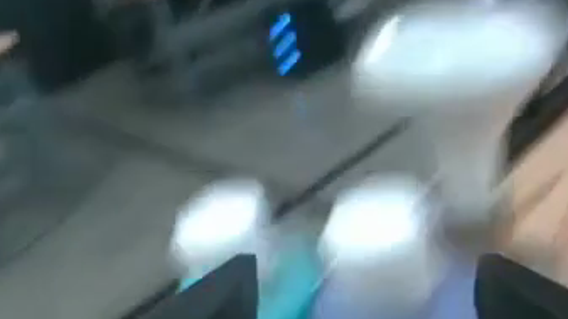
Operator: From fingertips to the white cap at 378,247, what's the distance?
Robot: 2.1 cm.
